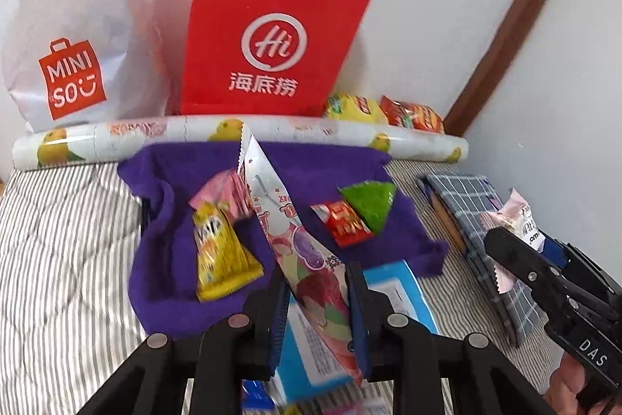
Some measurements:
Which has fewer pixel columns between it and the image's left edge: the green triangular packet at <372, 203> or the yellow packet at <222, 252>?
the yellow packet
Which side of the frame, left or right, would you cut away to lose the green triangular packet at <372, 203> while keeping the pink wrapper?
right
Is the purple towel at <167, 247> more or less of a hazard to an arm working on the right side of the view than to one on the left?
less
